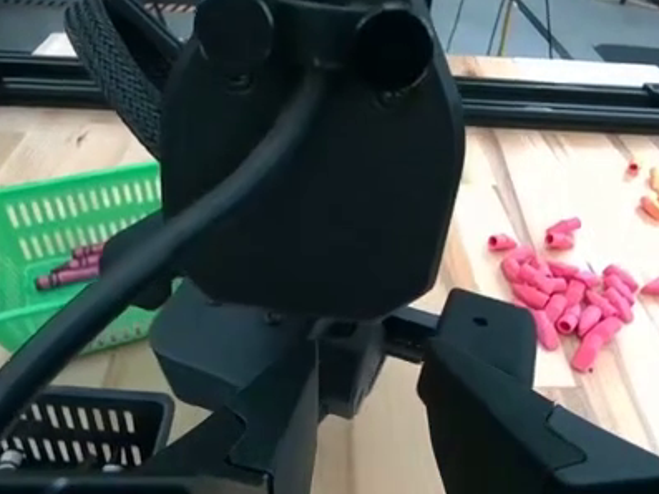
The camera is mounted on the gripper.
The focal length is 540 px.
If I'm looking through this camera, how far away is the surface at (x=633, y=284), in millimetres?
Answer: 371
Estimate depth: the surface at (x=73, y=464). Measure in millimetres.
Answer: 245
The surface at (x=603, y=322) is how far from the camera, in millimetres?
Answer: 341
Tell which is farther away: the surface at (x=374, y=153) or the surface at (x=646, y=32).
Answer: surface at (x=646, y=32)
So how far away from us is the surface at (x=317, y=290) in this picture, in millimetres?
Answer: 114
